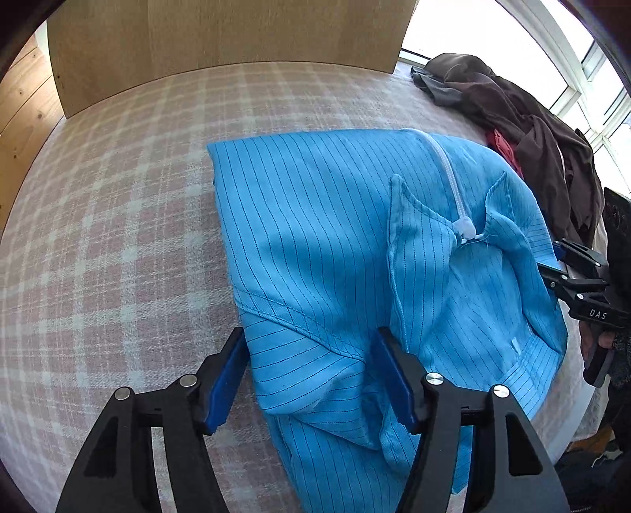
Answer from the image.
How far from the camera would you say the spot at pixel column 328, row 179 is? -> 10.6 cm
What's the 3D distance the spot at pixel column 328, row 179 to the spot at pixel column 323, row 87? -> 19.6 cm
Relative to the camera, is the spot at pixel column 323, row 87 farther off than the spot at pixel column 135, row 246? Answer yes or no. -> yes
Now find how far the spot at pixel column 142, row 147 is from the spot at pixel column 135, row 246. -> 9.9 cm
Need depth of the spot at pixel column 221, row 104 from the camera. -> 18.2 cm
between the spot at pixel column 142, row 147 and the spot at pixel column 361, row 94 which is further from camera -> the spot at pixel column 361, row 94
